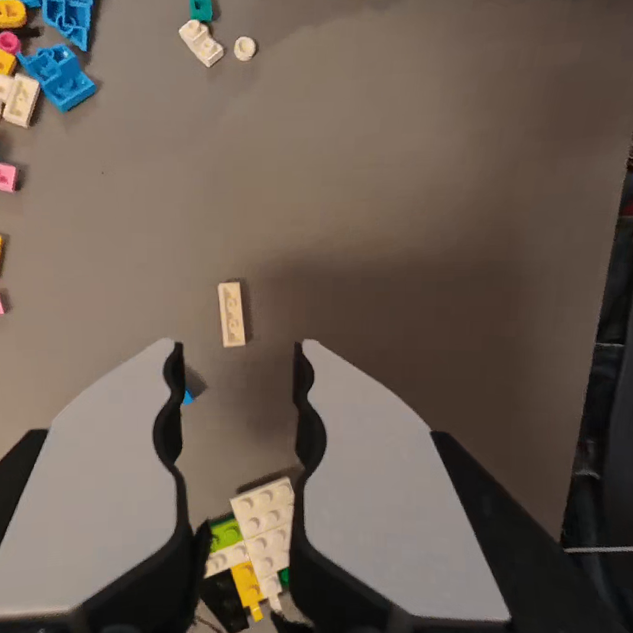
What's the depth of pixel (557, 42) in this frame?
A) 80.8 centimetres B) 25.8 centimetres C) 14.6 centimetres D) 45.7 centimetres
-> B
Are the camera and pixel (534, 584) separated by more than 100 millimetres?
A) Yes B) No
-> B
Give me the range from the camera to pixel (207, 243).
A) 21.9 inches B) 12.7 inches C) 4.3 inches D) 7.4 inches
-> D
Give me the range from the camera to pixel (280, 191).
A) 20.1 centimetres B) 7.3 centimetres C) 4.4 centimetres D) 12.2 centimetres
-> A
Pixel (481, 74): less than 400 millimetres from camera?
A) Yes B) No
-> A
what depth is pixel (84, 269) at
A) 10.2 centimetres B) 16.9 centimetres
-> B
